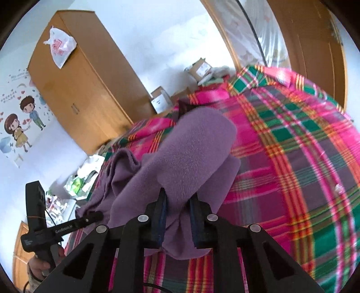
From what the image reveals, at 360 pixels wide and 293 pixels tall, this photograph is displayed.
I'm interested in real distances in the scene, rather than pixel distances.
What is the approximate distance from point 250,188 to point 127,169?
8.89 inches

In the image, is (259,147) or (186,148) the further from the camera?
(259,147)

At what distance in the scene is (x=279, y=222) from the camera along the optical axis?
12.0 centimetres

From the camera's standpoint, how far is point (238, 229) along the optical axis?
0.07 meters

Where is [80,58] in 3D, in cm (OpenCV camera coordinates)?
(-74.2, -71.2, 63.8)

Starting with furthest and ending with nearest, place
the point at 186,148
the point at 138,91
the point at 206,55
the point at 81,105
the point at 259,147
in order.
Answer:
the point at 138,91 → the point at 206,55 → the point at 81,105 → the point at 259,147 → the point at 186,148

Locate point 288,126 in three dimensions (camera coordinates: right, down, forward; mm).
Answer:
(215, -56, 206)

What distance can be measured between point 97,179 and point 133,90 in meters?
1.00

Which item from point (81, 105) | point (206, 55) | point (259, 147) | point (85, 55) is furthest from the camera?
point (206, 55)

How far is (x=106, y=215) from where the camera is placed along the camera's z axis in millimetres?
228

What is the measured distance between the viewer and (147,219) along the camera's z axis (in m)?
0.08

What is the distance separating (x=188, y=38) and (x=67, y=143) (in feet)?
5.38

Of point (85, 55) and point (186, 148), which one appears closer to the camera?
point (186, 148)

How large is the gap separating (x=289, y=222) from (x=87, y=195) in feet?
2.98

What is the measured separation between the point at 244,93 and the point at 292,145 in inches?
10.18

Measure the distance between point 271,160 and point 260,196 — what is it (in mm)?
65

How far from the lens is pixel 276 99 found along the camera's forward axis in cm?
27.7

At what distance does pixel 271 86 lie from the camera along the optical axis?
0.33m

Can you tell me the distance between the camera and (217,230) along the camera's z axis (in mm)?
67

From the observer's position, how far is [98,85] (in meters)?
0.81

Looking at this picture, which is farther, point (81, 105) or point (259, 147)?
point (81, 105)

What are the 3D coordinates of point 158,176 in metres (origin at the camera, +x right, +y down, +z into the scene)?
(-0.018, 0.019, 0.121)

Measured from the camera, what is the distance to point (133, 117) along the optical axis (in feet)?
3.54
